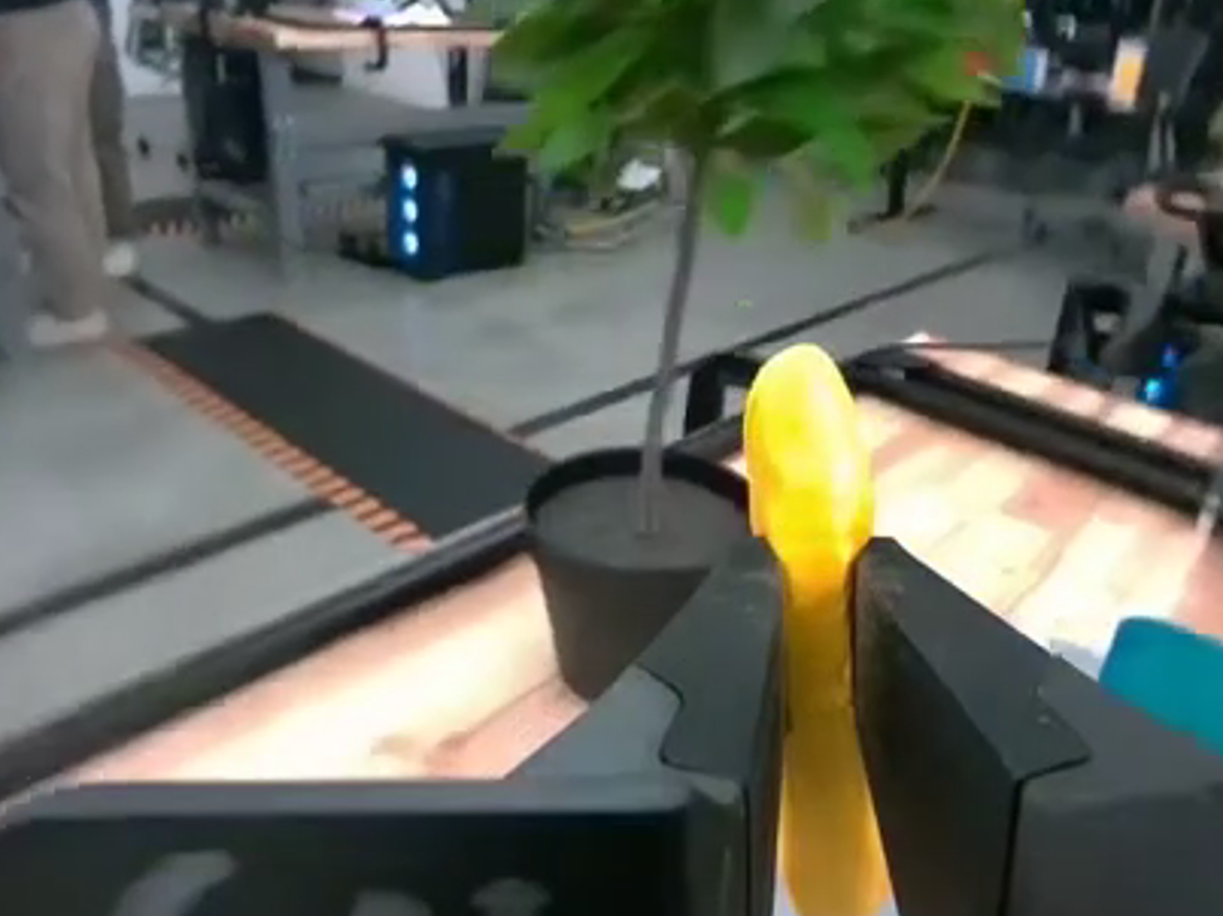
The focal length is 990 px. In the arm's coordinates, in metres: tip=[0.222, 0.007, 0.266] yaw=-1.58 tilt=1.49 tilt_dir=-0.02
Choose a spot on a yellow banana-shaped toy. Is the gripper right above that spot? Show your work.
Yellow banana-shaped toy: at (808, 589)
Spot straight below the gripper: (811, 584)
Gap right in the image ≈ -0.002 m
Gap up in the image ≈ -0.007 m
Image right, in the arm's axes = (cos(yaw), sin(yaw)) = (cos(-1.58), sin(-1.58)) = (-0.009, -1.000)
Image up, in the arm's axes = (-sin(yaw), cos(yaw)) = (1.000, -0.009)
Move = gap right * image right + gap up * image up = -0.002 * (-0.009, -1.000) + (-0.007) * (1.000, -0.009) = (-0.007, 0.002) m
Target = tip + move = (0.222, 0.007) + (-0.007, 0.002) = (0.215, 0.009) m
Distance to move = sqrt((-0.007)^2 + 0.002^2) = 0.007 m
Lined up (within 0.02 m)? 0.007 < 0.02, so yes
